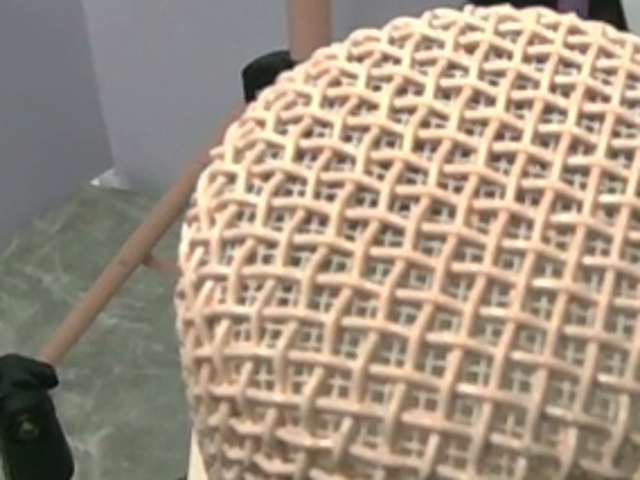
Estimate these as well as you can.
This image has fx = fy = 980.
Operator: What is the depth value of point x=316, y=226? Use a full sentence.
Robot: Point x=316, y=226 appears at a camera distance of 6 centimetres.
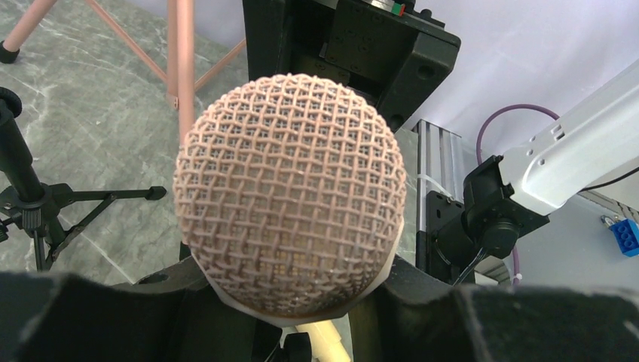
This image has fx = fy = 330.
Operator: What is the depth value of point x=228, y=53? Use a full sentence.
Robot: Point x=228, y=53 appears at a camera distance of 56 centimetres.
